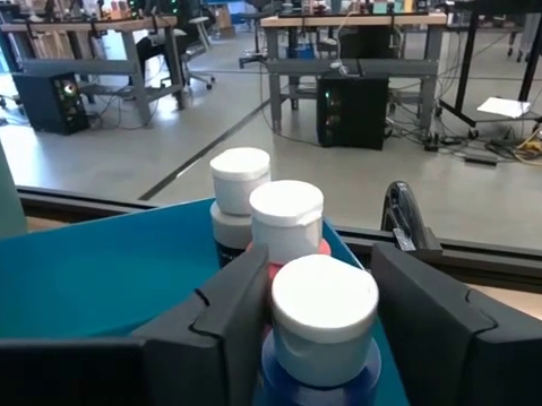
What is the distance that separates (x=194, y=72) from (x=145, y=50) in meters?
1.176

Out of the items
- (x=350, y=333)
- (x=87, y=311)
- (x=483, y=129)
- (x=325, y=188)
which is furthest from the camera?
(x=483, y=129)

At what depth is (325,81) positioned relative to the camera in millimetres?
2381

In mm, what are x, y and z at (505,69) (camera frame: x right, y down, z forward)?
(2625, -1495, 3922)

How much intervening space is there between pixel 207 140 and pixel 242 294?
9.346ft

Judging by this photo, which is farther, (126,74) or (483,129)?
(126,74)

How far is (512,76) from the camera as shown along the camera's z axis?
3.610 meters

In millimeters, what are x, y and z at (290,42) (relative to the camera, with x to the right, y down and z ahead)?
(147, -1195, 2717)

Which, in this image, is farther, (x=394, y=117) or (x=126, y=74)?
(x=126, y=74)

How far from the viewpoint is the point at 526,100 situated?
106.86 inches

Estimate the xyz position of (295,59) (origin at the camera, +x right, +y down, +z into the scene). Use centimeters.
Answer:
(18.8, -106.3, 270.4)

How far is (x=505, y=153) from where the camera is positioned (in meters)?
2.314

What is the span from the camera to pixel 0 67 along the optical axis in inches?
162.97

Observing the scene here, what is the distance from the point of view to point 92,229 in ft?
0.628

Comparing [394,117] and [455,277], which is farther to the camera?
[394,117]

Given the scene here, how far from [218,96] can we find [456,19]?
7.684 ft

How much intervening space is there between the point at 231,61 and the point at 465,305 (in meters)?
5.681

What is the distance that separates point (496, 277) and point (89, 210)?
0.309 m

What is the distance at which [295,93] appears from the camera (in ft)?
9.663

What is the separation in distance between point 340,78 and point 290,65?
0.494 metres

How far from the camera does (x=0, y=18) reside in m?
3.320

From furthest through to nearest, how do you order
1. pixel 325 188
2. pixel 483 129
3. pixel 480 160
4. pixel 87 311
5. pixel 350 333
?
pixel 483 129 > pixel 480 160 > pixel 325 188 > pixel 87 311 > pixel 350 333

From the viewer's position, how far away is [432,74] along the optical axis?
2391mm
